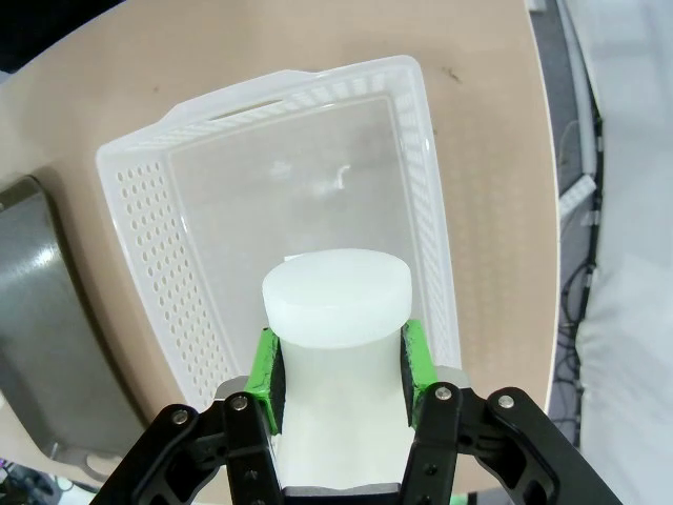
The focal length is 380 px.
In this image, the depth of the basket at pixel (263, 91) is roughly 198 millimetres.
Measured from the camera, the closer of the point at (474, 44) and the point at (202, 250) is the point at (474, 44).
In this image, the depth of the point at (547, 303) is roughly 309 millimetres.
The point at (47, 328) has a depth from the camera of 359 millimetres.
